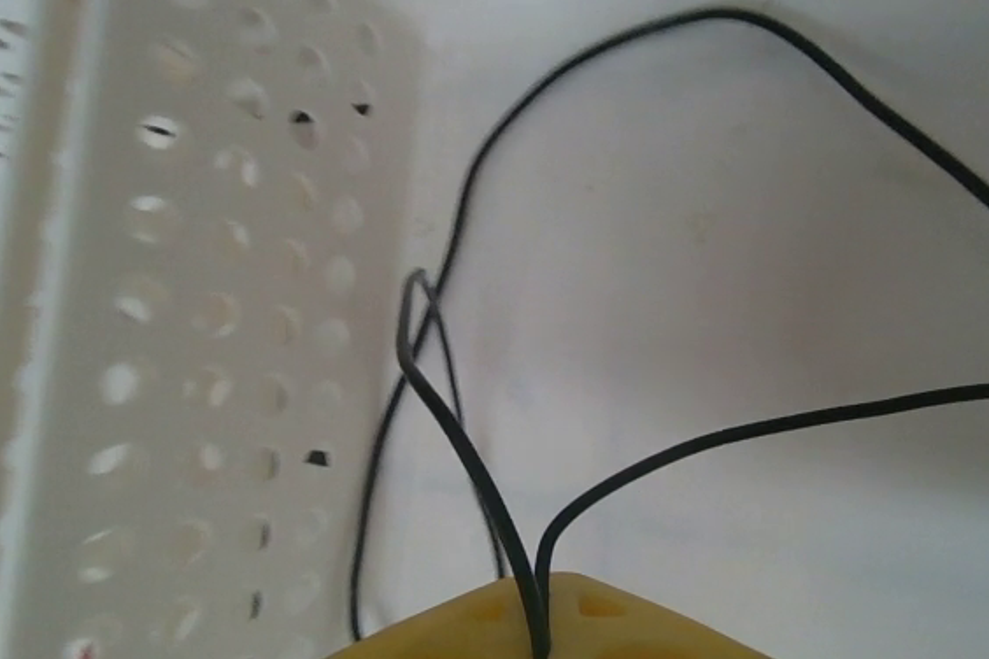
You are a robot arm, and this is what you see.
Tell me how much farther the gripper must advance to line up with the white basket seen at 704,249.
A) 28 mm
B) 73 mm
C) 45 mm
B) 73 mm
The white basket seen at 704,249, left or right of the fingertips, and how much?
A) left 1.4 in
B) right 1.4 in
B) right 1.4 in
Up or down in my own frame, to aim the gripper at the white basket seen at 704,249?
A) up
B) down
A) up
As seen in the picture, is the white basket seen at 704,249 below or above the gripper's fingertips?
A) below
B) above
B) above
